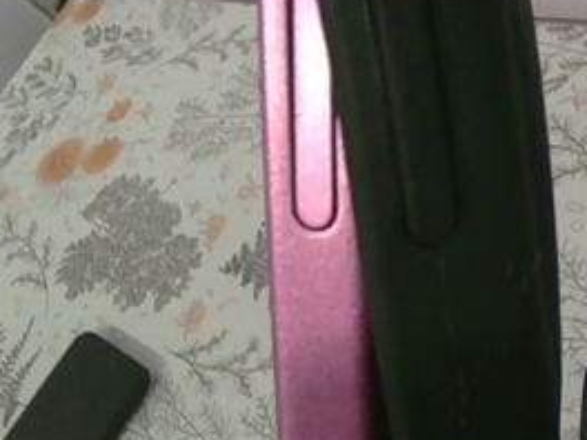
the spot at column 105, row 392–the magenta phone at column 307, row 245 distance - 53.8 cm
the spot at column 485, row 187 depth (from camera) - 6.0 cm
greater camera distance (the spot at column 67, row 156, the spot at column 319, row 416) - the spot at column 67, row 156
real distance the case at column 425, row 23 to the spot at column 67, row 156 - 70.5 cm
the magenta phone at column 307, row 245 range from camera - 6.7 cm
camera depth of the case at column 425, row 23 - 5.7 cm
